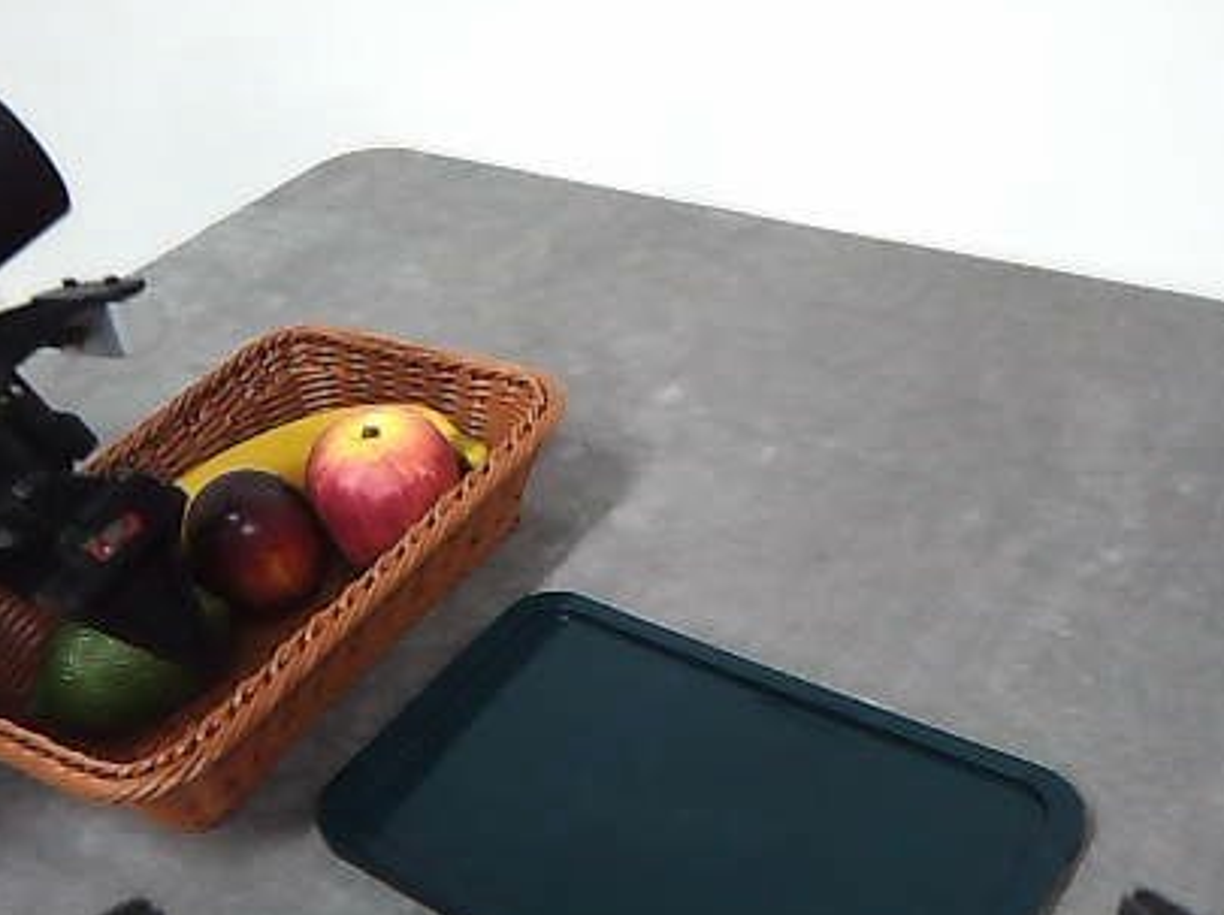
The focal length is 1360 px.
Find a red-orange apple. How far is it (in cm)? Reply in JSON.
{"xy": [379, 463], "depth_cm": 60.0}
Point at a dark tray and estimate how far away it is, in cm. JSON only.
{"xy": [787, 874], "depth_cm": 49.5}
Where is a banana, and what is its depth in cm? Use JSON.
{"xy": [285, 448], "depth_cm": 65.2}
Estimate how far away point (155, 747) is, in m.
0.573
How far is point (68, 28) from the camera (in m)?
1.147
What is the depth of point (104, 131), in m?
1.210
